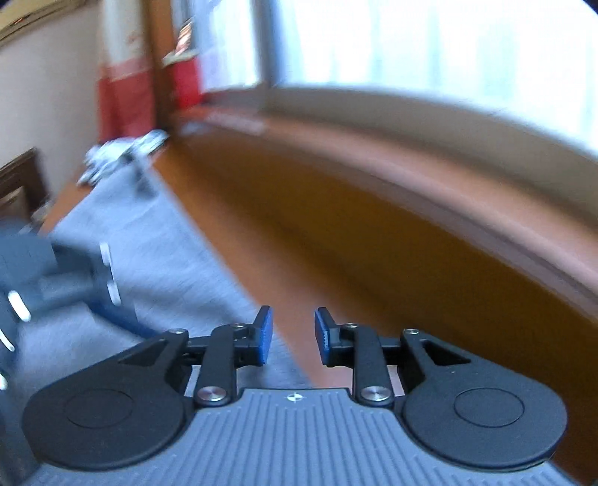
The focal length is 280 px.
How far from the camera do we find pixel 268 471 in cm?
3.7

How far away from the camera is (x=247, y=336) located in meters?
0.094

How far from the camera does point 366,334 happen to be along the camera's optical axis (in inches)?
3.52

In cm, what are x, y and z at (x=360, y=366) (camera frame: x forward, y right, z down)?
(7.0, 1.8, 3.3)

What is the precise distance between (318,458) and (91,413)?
0.052 metres

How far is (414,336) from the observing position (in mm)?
84

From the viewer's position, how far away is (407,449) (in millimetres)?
40

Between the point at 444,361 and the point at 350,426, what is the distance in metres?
0.040

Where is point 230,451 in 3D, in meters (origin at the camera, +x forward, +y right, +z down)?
(0.041, -0.012, 0.039)

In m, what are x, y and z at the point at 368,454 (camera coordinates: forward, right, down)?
(0.040, 0.014, 0.040)

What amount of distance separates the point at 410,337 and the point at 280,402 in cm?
5.0

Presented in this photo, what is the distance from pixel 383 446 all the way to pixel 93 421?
63mm

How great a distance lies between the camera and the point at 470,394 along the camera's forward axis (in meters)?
0.050

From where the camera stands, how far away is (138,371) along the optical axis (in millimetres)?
60

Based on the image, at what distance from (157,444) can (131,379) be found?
0.024 metres

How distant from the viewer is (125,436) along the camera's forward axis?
3.9cm

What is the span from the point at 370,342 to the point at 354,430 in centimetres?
4.0

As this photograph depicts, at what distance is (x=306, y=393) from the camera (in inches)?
2.36
